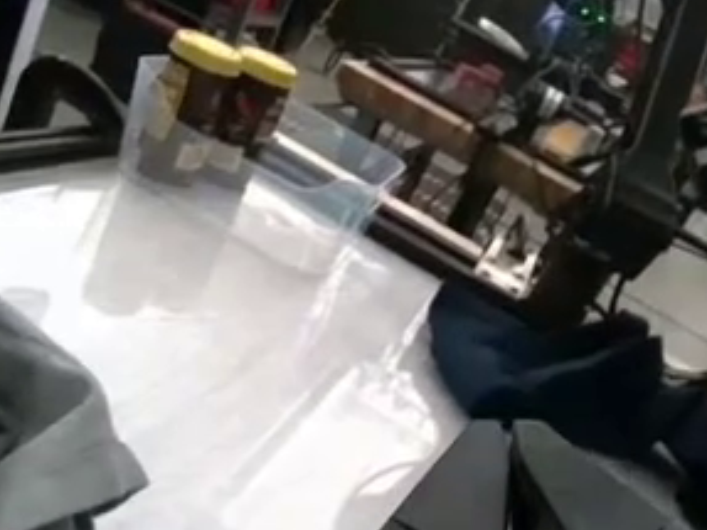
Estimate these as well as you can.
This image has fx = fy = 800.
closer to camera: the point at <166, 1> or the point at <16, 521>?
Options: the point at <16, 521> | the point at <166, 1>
the point at <16, 521>
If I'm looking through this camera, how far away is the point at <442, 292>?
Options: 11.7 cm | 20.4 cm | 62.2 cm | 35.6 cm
62.2 cm
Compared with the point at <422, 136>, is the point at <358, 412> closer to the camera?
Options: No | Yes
Yes
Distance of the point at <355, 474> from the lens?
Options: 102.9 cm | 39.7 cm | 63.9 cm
39.7 cm
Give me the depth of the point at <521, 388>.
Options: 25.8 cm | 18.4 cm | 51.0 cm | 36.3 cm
51.0 cm
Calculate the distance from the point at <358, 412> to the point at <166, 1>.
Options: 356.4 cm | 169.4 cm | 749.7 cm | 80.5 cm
356.4 cm
